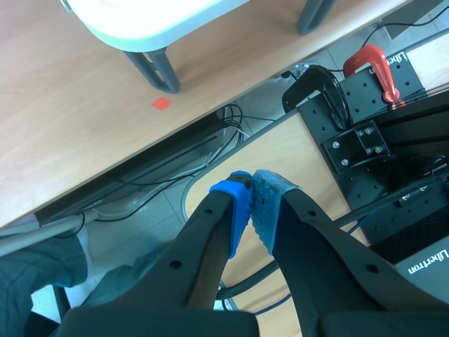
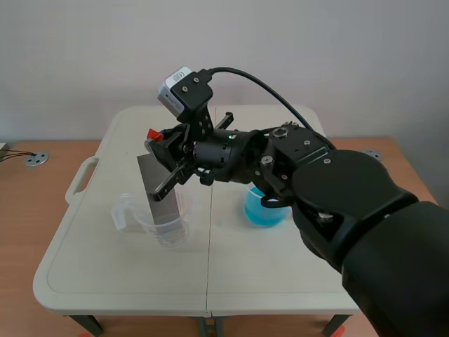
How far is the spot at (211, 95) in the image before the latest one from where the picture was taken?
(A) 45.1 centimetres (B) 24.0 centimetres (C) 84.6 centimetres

A

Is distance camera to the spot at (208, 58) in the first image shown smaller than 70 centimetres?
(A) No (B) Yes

B

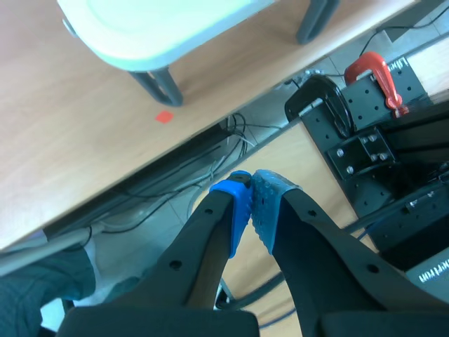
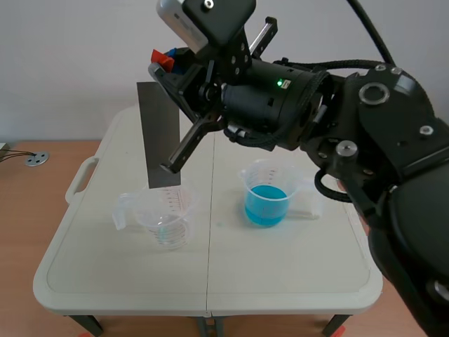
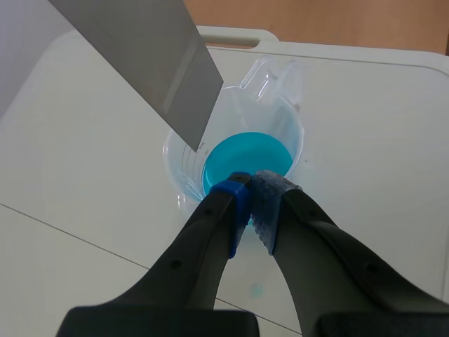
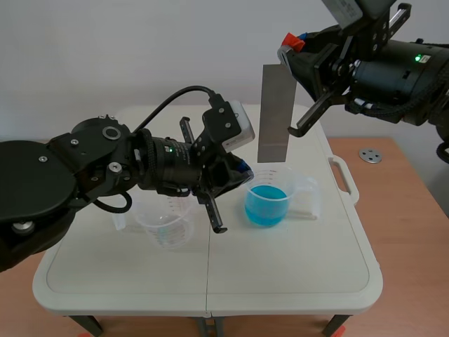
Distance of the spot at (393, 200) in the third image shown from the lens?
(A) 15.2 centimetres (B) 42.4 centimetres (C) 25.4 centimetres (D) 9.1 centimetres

B

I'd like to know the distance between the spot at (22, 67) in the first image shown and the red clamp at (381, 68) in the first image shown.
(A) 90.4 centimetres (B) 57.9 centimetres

B

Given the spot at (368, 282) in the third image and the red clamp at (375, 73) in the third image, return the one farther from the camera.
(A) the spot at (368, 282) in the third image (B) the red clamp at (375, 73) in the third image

B

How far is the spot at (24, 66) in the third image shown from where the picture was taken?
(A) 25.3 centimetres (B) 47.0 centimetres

B

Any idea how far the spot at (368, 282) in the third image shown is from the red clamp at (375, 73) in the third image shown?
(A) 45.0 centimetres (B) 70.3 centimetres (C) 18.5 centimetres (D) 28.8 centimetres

A

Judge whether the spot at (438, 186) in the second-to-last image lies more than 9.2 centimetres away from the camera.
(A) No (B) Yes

B

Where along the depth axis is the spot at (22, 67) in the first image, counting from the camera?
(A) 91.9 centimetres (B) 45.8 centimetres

B

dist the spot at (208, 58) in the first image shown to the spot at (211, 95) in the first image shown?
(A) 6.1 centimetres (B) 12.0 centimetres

A

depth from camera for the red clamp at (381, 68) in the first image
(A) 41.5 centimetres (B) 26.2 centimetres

A

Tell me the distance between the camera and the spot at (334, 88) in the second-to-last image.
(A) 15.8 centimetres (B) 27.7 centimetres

B

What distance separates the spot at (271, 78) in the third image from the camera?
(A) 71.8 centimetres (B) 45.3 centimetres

B

